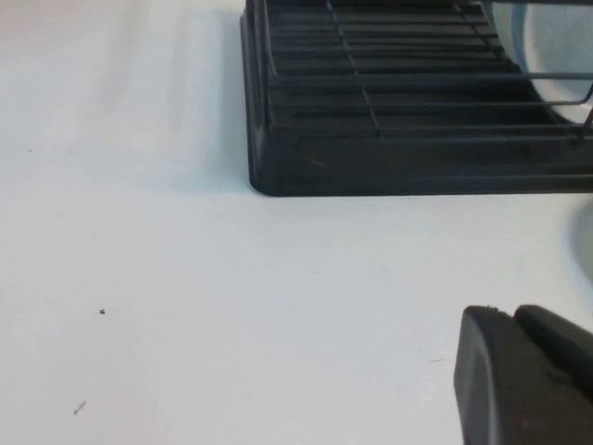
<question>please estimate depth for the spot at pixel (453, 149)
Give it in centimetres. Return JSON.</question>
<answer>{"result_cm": 38.4}</answer>
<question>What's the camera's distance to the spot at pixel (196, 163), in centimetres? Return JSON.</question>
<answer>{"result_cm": 41.7}</answer>
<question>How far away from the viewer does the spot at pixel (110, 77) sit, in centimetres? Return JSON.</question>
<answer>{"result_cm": 53.7}</answer>
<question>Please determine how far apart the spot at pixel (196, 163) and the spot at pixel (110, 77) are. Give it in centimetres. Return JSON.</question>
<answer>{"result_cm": 18.4}</answer>
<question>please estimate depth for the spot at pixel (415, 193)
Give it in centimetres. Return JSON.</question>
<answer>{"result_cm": 38.6}</answer>
